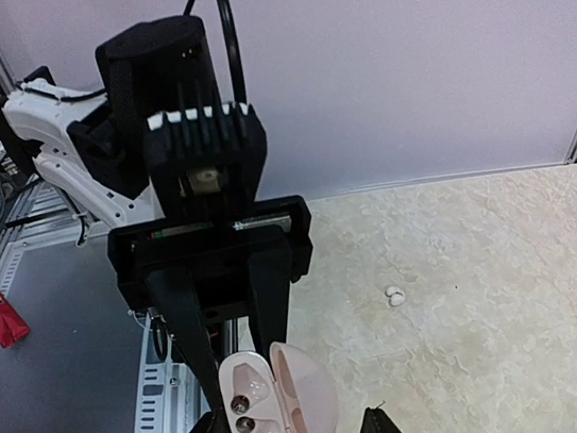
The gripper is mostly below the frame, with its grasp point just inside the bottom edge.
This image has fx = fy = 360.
In the gripper's forward direction, the gap from the tips to the pink case at [292, 407] measures 0.023 m.
